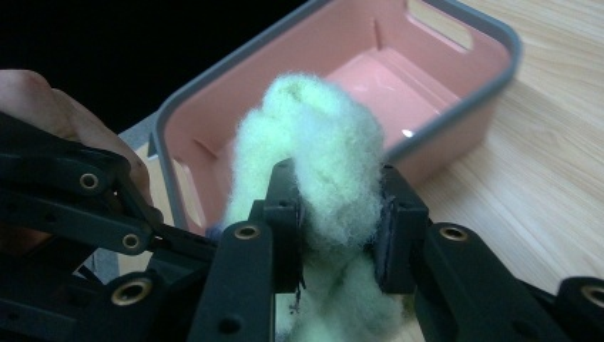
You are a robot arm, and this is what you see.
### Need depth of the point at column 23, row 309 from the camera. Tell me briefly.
83 mm or so.

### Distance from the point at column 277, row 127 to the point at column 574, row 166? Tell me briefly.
Around 256 mm, point to point.

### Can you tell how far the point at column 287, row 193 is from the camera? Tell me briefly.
It's 77 mm away.

